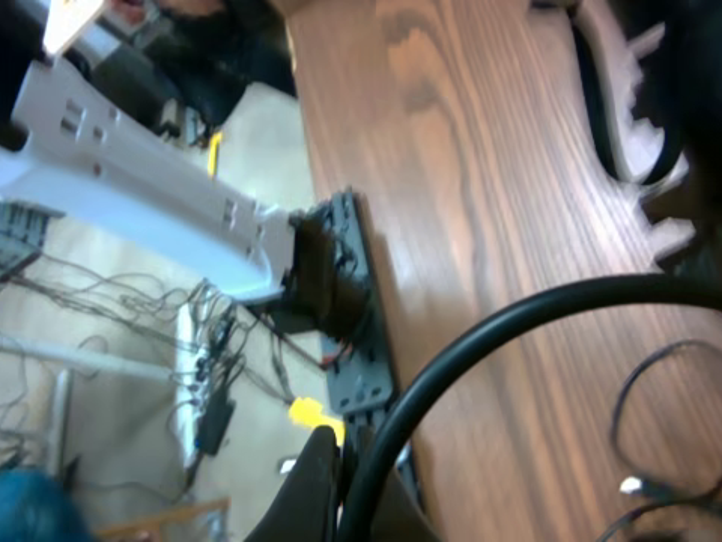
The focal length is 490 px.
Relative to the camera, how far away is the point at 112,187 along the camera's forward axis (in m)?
0.241

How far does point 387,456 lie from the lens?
0.071m

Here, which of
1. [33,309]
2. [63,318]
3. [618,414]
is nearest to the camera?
[618,414]

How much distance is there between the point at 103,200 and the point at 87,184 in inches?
0.55

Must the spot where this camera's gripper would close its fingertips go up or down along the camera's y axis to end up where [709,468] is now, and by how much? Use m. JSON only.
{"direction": "down", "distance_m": 0.094}

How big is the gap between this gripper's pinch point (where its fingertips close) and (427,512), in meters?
0.361

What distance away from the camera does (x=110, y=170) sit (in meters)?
0.240

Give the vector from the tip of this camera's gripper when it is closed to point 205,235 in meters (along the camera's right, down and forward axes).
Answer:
(-0.091, -0.056, 0.197)

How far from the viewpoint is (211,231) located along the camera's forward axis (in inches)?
11.65

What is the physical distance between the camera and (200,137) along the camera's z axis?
231.8cm

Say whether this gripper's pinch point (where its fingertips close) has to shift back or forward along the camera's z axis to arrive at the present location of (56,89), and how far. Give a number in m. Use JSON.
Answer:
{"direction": "forward", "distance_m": 0.128}

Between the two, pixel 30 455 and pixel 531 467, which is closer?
pixel 531 467

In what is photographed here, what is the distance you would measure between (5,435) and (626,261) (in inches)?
102.01

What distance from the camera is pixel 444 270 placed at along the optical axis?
0.476 m

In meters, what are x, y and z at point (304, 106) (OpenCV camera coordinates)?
(-0.080, -0.231, 0.682)

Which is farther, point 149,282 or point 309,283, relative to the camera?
point 149,282

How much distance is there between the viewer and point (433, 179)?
1.700ft

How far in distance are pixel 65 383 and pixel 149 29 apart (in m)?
1.660

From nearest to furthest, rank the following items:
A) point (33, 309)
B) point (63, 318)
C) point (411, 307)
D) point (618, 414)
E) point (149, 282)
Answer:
point (618, 414)
point (411, 307)
point (149, 282)
point (63, 318)
point (33, 309)

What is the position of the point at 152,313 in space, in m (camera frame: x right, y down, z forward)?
(-0.860, 0.177, 1.983)

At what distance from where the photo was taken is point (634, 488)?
1.114ft

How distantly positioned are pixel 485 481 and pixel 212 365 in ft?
4.801

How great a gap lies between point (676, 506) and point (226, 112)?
2305mm

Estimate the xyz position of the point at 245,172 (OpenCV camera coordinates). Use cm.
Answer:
(-47.8, -40.9, 200.9)

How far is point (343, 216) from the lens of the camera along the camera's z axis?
541 mm

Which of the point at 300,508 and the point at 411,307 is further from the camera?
the point at 411,307

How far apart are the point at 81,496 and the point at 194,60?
1.920 metres
